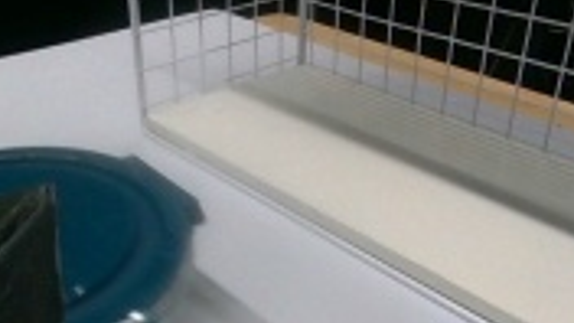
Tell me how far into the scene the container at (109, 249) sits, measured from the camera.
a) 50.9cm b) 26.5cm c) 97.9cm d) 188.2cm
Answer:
b)
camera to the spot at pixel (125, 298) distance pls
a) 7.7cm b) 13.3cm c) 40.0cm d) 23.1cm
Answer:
d)
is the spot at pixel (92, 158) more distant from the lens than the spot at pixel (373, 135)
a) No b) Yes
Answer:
a)
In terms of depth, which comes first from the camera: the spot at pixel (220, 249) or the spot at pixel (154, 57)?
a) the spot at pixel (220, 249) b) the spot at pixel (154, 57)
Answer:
a)
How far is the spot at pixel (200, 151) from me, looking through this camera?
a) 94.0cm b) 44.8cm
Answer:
b)
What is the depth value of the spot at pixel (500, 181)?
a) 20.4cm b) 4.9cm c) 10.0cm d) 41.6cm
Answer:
d)
